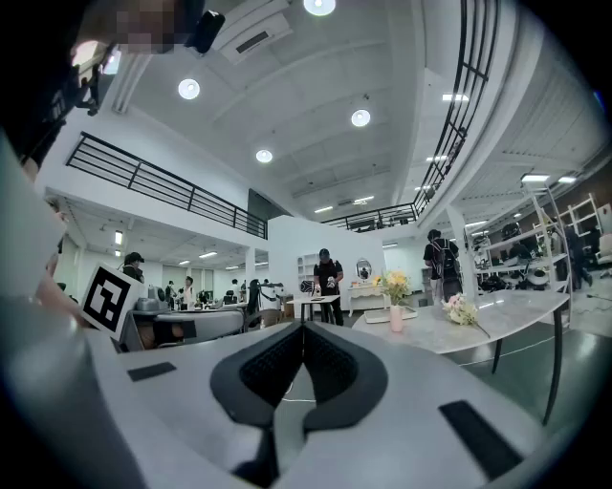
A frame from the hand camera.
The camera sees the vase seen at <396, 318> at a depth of 0.57m.
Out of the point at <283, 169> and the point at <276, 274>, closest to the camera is the point at <276, 274>.
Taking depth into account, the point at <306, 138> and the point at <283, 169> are 1.67m apart.
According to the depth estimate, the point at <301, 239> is 4.71m from the camera.
